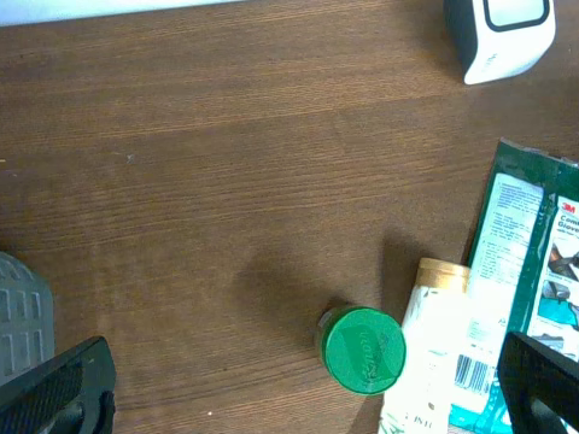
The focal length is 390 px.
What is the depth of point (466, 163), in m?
0.435
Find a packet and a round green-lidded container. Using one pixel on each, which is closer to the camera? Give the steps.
Packet: at (550, 199), depth ~ 42.1 cm
Round green-lidded container: at (360, 338), depth ~ 30.9 cm
Depths: 30.9 < 42.1
Closer to the camera: round green-lidded container
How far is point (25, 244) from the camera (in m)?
0.379
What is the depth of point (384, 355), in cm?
30.9
